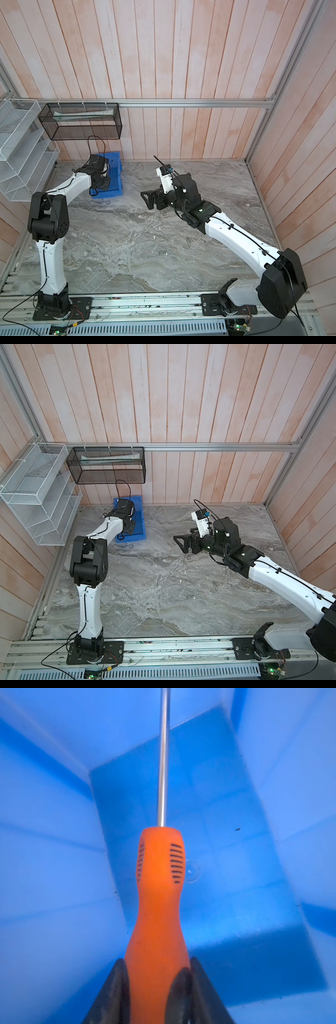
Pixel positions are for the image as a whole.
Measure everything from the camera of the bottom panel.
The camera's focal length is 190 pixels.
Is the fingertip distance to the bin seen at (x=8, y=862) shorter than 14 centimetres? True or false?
true
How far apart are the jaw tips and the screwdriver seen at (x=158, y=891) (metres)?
That's about 0.040 metres.
